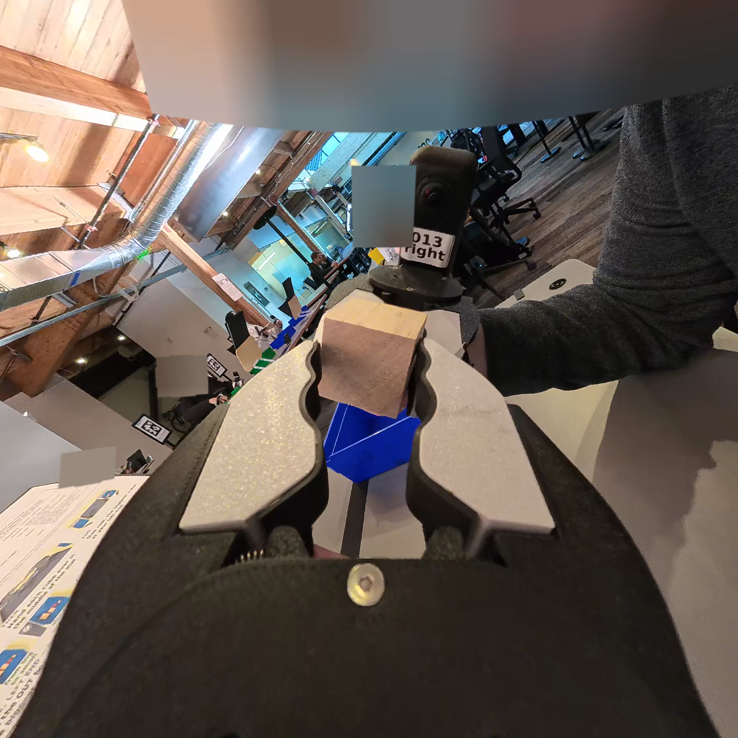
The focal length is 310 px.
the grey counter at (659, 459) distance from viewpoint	320 mm.
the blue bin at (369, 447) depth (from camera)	563 mm.
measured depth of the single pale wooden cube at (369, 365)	129 mm.
